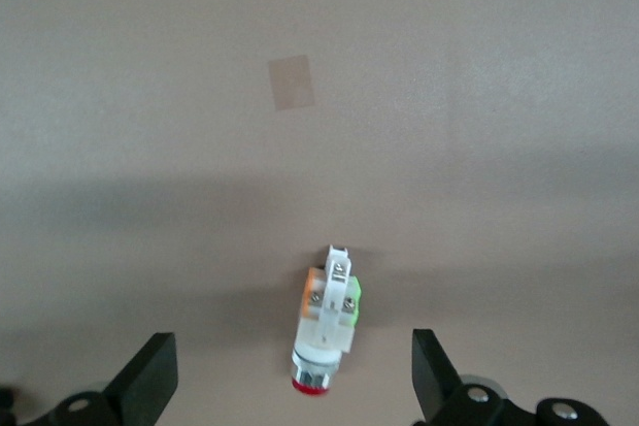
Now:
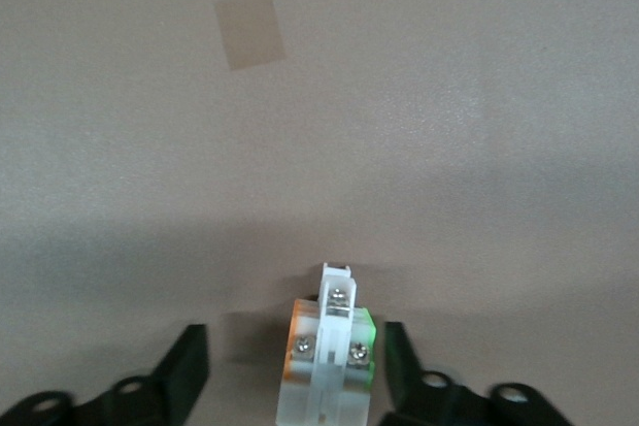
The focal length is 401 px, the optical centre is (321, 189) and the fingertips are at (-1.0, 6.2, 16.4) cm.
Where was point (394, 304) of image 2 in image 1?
[374, 275]
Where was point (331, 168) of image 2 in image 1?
[340, 181]
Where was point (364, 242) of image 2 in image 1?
[358, 231]
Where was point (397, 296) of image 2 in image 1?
[377, 270]
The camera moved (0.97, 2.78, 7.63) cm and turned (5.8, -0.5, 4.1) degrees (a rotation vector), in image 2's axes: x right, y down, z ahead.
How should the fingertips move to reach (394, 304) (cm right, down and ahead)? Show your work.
Same point in image 1: (374, 275)
Lens distortion: small
With the camera's turn undone = (374, 275) rotated by (-5.8, 0.5, -4.1) degrees = (387, 314)
Disparity in y = 314 - 304 = 10 px
Pixels from centre = 314 - 189 = 125 px
Depth = (focal length * move down - pixels from centre * move ahead) / disparity = (401 * 2.78 - 125 * 7.63) / 10 = (1114.78 - 953.75) / 10 = 161.03 / 10 = 16.1 cm
Right of the camera = (x - centre x) * depth / focal length = (394 - 321) * 16.1 / 401 = 2.9 cm
Down from the camera = (y - centre y) * depth / focal length = (304 - 189) * 16.1 / 401 = 4.6 cm
From the fingertips = (right, down, depth) - fingertips = (2.9, 4.6, 16.1) - (-1.0, 6.2, 16.4) = (3.9, -1.6, -0.3) cm
Between the fingers? maybe
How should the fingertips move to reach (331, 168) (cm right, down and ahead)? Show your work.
Same point in image 1: (340, 181)
Lens distortion: small
With the camera's turn undone = (340, 181) rotated by (-5.8, 0.5, -4.1) degrees = (344, 220)
Disparity in y = 220 - 168 = 52 px
Pixels from centre = 220 - 189 = 31 px
Depth = (focal length * move down - pixels from centre * move ahead) / disparity = (401 * 2.78 - 31 * 7.63) / 52 = (1114.78 - 236.53) / 52 = 878.25 / 52 = 16.9 cm
Right of the camera = (x - centre x) * depth / focal length = (331 - 321) * 16.9 / 401 = 0.4 cm
Down from the camera = (y - centre y) * depth / focal length = (168 - 189) * 16.9 / 401 = -0.9 cm
From the fingertips = (right, down, depth) - fingertips = (0.4, -0.9, 16.9) - (-1.0, 6.2, 16.4) = (1.4, -7.1, 0.5) cm
Between the fingers? no
